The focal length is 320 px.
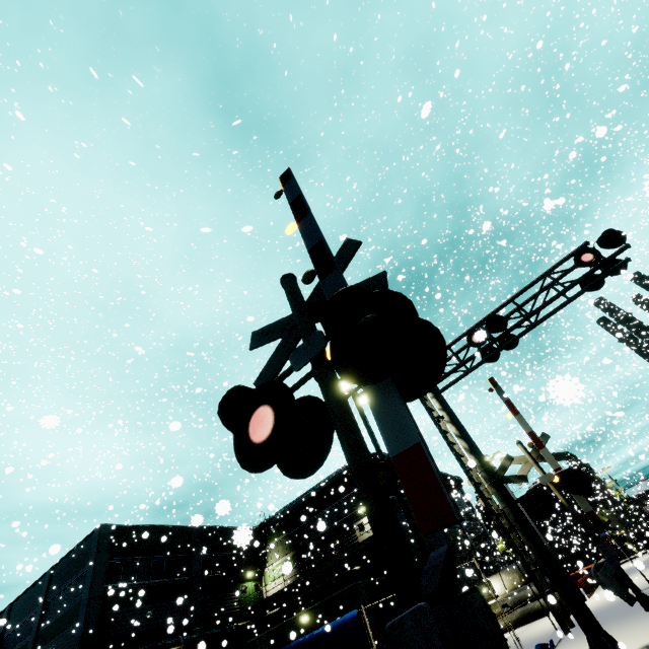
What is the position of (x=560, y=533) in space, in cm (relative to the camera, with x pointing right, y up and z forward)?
(3737, -3319, 5144)

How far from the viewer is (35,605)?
27.2m

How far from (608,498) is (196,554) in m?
63.1

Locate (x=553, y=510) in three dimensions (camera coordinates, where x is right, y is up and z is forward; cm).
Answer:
(715, -582, 1014)

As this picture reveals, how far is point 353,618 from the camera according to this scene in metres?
11.1

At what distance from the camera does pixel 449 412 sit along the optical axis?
458 inches

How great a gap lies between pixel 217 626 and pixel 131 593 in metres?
8.02

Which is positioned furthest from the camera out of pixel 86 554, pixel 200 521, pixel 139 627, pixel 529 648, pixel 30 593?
pixel 30 593

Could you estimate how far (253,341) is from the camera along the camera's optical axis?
4.10 meters

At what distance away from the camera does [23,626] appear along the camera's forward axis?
27359mm

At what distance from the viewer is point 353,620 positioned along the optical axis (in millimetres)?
11086

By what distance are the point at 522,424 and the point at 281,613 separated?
2849 cm

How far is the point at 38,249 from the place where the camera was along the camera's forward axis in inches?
264

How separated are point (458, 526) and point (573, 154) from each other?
135 feet

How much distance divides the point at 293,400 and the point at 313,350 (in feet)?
1.55

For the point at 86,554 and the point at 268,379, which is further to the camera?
the point at 86,554

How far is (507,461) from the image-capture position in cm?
1052

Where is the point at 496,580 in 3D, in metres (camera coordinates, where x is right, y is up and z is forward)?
(16.71, -24.89, 31.55)

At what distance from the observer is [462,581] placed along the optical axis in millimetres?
29188

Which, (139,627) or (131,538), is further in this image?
(131,538)

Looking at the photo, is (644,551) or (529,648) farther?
(644,551)

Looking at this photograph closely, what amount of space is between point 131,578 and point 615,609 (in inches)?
1204

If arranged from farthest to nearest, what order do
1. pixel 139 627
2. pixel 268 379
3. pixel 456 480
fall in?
pixel 456 480, pixel 139 627, pixel 268 379
